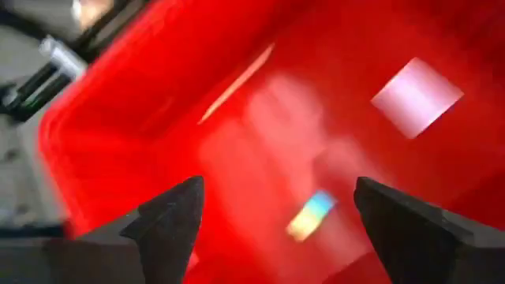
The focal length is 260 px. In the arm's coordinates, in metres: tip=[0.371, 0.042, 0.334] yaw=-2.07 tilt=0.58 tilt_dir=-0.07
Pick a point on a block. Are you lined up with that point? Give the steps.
Block: pixel (310, 214)
Going straight down, the gripper lands at: (316, 184)
Error right in the picture ≈ -0.011 m
Error up in the picture ≈ -0.046 m
Picture right, in the arm's axes = (cos(yaw), sin(yaw)) = (cos(-2.07), sin(-2.07)) = (-0.479, -0.878)
Picture up, in the arm's axes = (-sin(yaw), cos(yaw)) = (0.878, -0.479)
Move = error right * picture right + error up * picture up = -0.011 * (-0.479, -0.878) + (-0.046) * (0.878, -0.479) = (-0.035, 0.032) m
New position = tip + move = (0.371, 0.042) + (-0.035, 0.032) = (0.336, 0.074) m
Length of the move = sqrt((-0.035)^2 + 0.032^2) = 0.047 m
Lined up (within 0.02 m)? 0.047 >= 0.02, so no
